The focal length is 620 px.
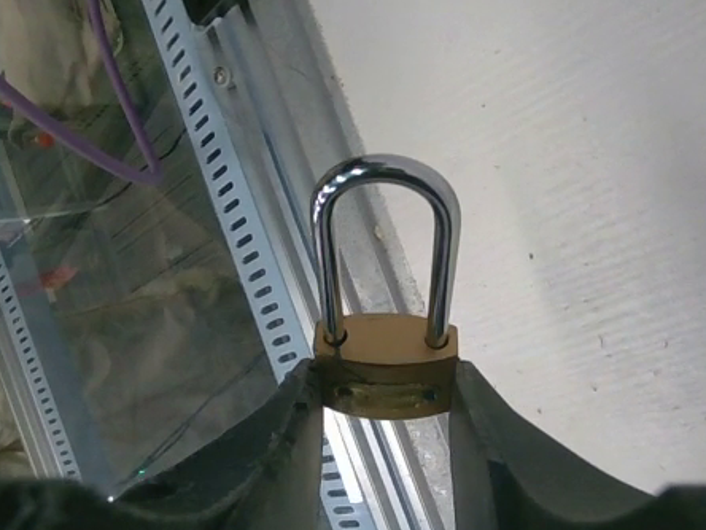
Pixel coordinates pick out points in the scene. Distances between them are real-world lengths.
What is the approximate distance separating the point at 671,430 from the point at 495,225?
111 millimetres

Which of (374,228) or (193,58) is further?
(193,58)

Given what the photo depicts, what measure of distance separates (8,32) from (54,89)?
0.12m

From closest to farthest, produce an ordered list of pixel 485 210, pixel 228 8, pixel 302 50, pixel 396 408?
1. pixel 396 408
2. pixel 485 210
3. pixel 302 50
4. pixel 228 8

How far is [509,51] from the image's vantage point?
254 mm

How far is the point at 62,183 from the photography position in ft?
2.10

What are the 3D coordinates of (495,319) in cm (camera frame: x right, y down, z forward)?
(6.5, 2.5, 27.8)

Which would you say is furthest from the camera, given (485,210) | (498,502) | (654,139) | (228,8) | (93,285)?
(93,285)

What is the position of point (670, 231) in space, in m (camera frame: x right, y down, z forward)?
(0.119, -0.013, 0.224)

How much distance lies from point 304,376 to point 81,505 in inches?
3.71

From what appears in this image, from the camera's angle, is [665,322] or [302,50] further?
[302,50]

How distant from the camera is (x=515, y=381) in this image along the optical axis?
27.6 cm

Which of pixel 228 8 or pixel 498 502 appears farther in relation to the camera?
pixel 228 8

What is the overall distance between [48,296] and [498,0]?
0.54m

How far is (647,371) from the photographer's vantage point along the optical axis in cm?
23.7

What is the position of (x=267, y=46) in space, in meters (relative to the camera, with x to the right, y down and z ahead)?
(-0.045, -0.117, 0.344)

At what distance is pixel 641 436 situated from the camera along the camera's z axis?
0.24 meters

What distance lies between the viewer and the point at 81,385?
2.051 ft

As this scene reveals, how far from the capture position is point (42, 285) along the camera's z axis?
63.2 centimetres

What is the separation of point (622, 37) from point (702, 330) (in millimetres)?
112

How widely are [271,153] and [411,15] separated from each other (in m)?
0.11

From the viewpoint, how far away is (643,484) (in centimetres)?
24.5

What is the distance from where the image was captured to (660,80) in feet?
0.71
